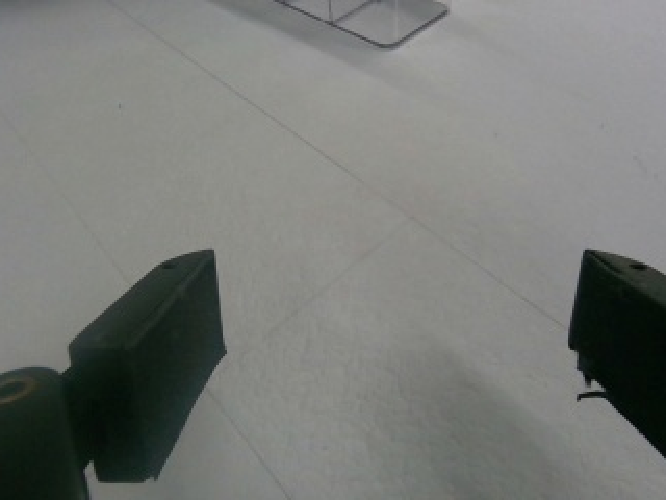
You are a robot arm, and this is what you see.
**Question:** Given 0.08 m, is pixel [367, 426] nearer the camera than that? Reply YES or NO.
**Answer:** NO

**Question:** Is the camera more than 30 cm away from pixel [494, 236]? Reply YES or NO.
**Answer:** NO

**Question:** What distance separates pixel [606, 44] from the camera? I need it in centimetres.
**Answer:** 23.3

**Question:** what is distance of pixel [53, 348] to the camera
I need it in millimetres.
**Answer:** 153

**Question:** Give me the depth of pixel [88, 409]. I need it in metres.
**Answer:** 0.065

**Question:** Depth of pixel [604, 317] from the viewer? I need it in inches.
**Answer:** 3.3

